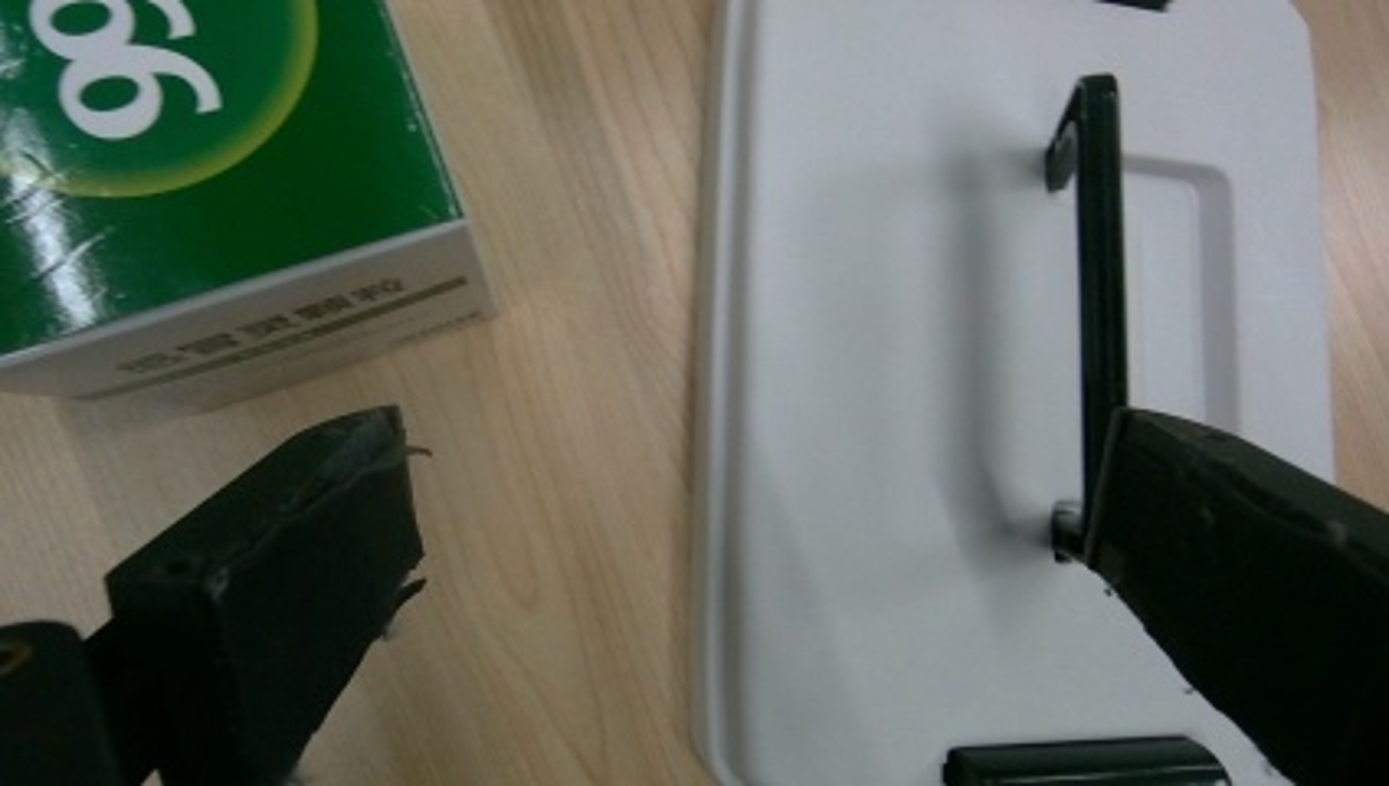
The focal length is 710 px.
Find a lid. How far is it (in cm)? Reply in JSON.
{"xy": [918, 329], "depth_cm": 17.8}
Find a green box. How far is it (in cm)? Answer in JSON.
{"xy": [178, 149], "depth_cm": 10.1}
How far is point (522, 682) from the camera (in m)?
0.17
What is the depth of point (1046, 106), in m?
0.19
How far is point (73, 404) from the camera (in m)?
0.16
